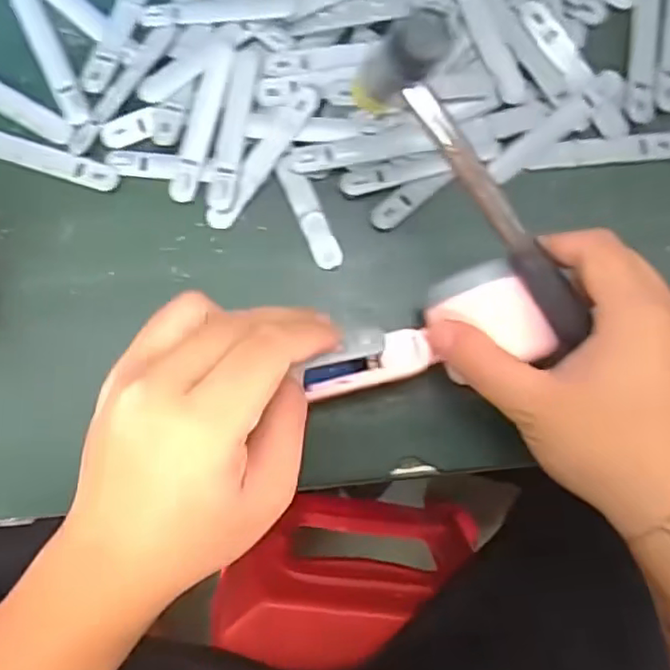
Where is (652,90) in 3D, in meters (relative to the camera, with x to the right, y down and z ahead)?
(0.187, -0.143, 0.381)

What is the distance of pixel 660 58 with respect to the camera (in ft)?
1.264

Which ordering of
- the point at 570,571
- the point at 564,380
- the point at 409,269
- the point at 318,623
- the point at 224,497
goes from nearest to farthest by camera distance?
the point at 224,497
the point at 564,380
the point at 409,269
the point at 570,571
the point at 318,623

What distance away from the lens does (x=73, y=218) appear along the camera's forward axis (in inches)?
14.78

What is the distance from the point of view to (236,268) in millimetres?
374

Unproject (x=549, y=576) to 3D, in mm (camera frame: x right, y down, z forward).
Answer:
(157, 177, 453)

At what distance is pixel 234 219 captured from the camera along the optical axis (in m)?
0.375

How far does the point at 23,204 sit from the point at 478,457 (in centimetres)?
30.2

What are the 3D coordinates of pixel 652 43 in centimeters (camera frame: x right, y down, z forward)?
(19.0, -17.3, 38.8)

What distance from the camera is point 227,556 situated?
10.50 inches

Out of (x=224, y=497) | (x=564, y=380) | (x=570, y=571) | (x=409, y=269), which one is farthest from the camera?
(x=570, y=571)

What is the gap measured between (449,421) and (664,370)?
12.0cm

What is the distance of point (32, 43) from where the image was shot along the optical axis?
1.284 ft

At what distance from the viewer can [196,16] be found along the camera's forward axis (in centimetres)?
38.5

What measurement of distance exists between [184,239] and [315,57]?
0.131 m

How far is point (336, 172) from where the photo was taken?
37.7 centimetres

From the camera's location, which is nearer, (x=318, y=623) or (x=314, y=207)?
(x=314, y=207)

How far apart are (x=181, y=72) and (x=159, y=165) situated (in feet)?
0.184

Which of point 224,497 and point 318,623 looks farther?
point 318,623

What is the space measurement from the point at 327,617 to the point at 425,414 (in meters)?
0.283

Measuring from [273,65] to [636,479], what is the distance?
29.6 centimetres

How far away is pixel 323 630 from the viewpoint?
1.764 feet

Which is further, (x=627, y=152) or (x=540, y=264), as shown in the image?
(x=627, y=152)
